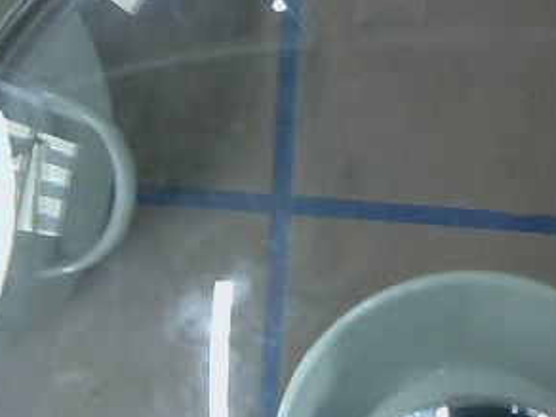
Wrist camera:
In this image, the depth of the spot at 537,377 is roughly 14.2 centimeters.
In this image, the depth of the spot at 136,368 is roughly 24.0 centimeters.
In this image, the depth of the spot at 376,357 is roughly 15.0 centimeters.
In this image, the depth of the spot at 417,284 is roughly 15.0 centimeters.
